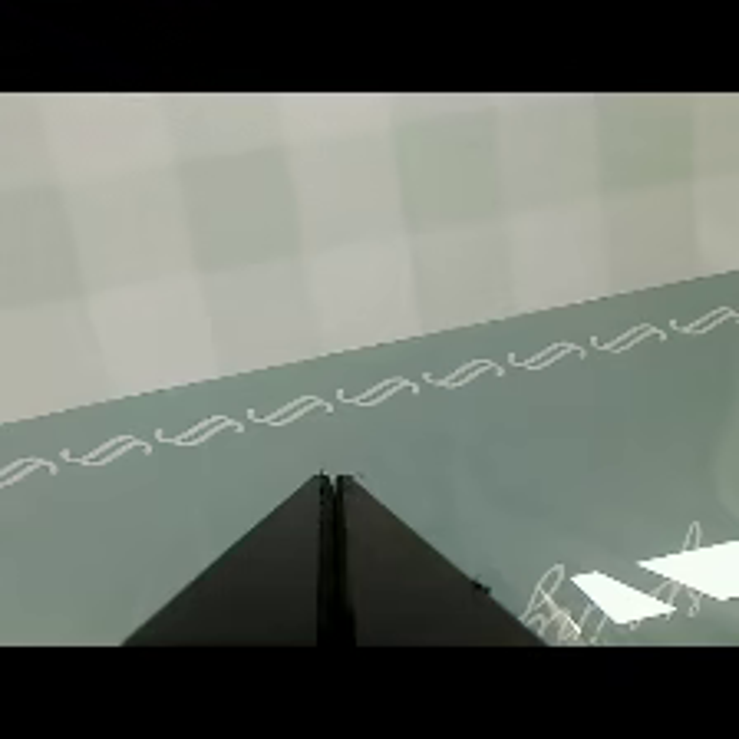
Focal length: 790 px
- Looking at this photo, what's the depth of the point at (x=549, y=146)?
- 301 millimetres
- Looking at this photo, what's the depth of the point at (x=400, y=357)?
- 311 millimetres
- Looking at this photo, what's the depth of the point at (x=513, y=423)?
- 325 millimetres
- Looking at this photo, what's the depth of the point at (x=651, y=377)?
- 332 millimetres
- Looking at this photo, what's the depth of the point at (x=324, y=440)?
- 313 millimetres
